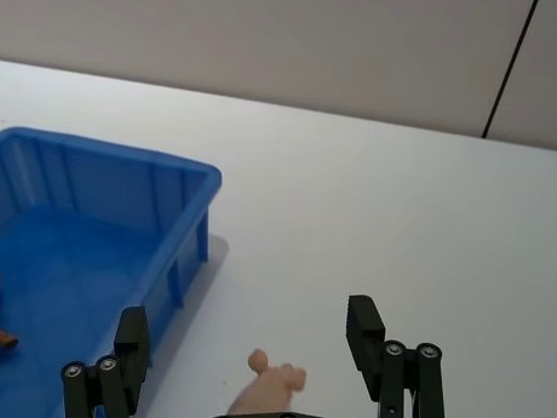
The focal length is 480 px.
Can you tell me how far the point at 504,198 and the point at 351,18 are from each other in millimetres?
230

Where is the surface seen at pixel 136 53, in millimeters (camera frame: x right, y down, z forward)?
(-174, -190, 564)

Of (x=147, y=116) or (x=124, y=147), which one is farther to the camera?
(x=147, y=116)

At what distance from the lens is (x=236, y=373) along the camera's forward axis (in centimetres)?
29.1

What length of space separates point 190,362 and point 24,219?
187 mm

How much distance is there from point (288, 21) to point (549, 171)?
0.992 feet

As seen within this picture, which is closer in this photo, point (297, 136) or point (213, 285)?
point (213, 285)

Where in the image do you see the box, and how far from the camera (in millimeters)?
(109, 159), 335 millimeters

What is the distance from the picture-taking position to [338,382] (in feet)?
0.962

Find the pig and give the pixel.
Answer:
[266, 385]

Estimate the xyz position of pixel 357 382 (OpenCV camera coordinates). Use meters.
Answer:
(0.047, 0.104, 0.295)

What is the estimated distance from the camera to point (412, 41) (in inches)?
19.47

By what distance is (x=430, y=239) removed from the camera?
401mm

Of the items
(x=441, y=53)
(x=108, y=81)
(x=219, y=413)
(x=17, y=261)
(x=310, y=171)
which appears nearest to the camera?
(x=219, y=413)

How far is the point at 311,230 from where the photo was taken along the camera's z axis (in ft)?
1.303

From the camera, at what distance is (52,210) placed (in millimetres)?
377

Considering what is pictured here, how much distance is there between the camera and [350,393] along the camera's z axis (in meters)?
0.289

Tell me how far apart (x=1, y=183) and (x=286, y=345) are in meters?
0.242

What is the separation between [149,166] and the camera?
0.331 metres
